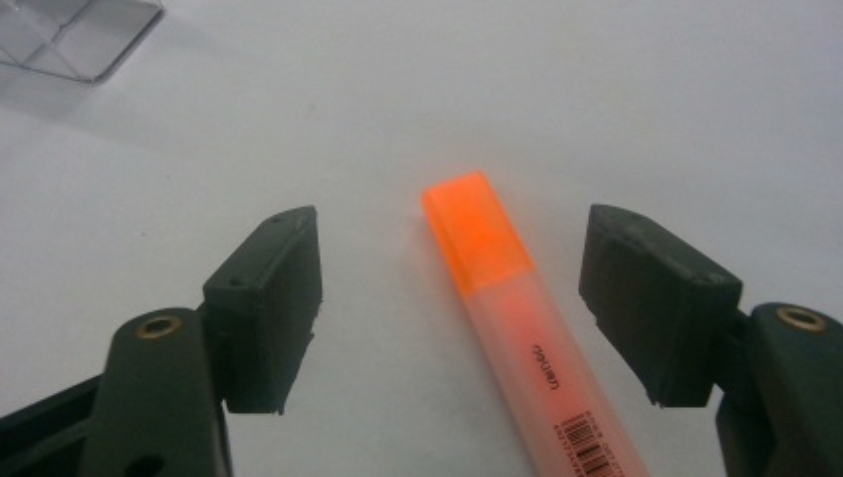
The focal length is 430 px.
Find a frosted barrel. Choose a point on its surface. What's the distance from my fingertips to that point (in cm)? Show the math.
Where the fingertips would meet: at (455, 263), depth ≈ 11.2 cm
Frosted barrel: at (551, 368), depth ≈ 11.8 cm
Forward = object depth − fingertip depth = 11.8 − 11.2 = 0.6 cm
Right of the fingertips ≈ 2.7 cm
Down from the fingertips ≈ 2.9 cm
Total distance = √(forward² + right² + down²) = √(0.6² + 2.7² + 2.9²) = 4.0 cm
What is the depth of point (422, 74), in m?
0.19
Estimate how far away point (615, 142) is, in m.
0.17
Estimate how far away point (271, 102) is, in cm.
18.9
